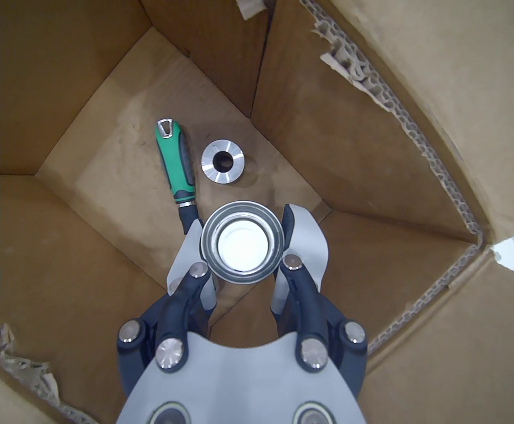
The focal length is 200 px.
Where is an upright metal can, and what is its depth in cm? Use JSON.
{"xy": [242, 247], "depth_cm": 9.0}
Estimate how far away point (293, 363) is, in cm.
5.6
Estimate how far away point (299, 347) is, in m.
0.058
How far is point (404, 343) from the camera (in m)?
0.089
